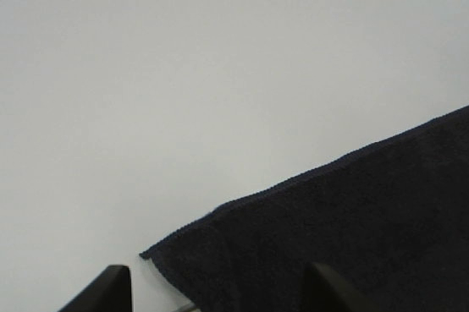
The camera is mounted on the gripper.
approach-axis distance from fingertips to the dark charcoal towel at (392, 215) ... 9.1 centimetres
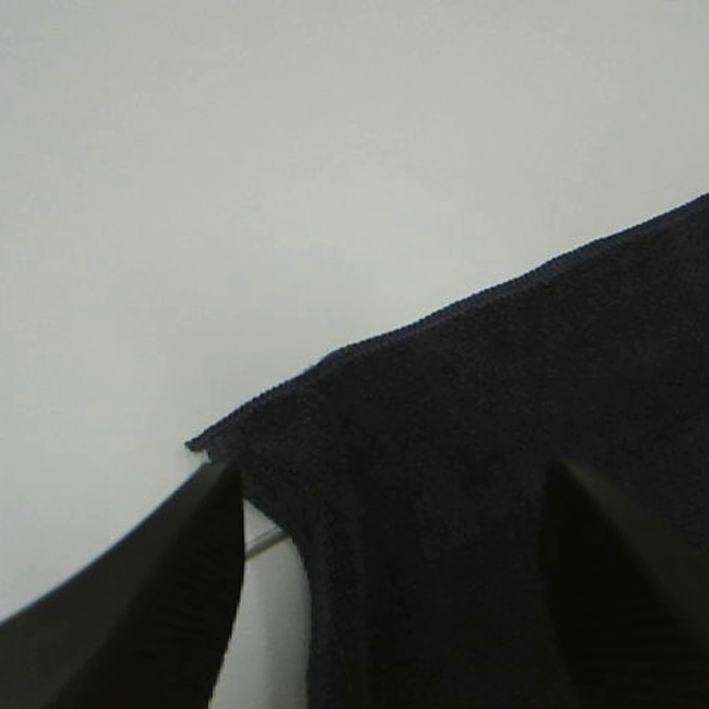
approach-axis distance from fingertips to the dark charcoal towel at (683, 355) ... 9.3 centimetres
